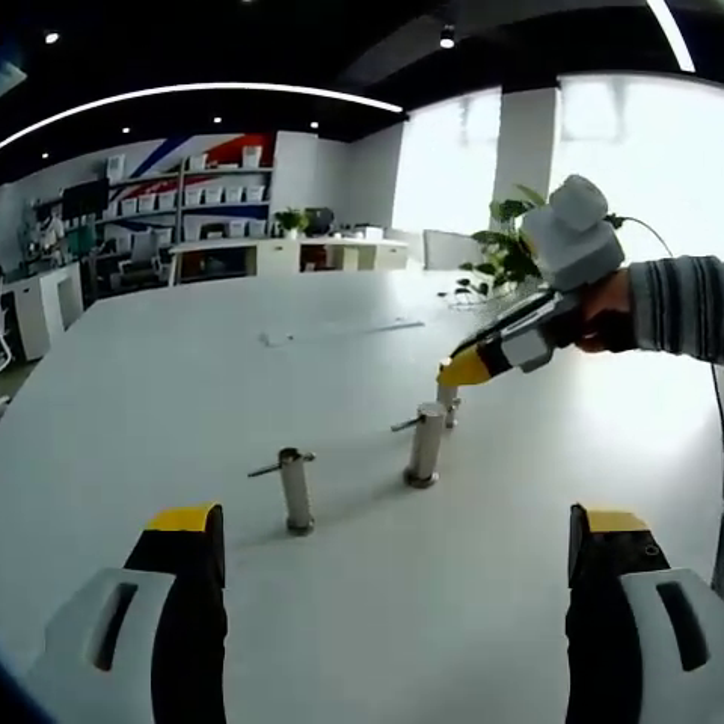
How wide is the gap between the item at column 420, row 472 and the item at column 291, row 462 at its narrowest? approximately 8.1 cm
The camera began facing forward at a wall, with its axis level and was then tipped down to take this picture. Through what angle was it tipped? approximately 25 degrees
